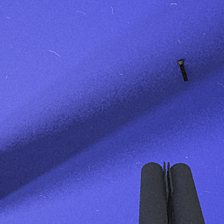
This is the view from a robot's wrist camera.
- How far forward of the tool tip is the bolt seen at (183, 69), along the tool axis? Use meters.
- 0.179 meters
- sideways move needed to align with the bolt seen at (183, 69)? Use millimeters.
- right by 30 millimeters
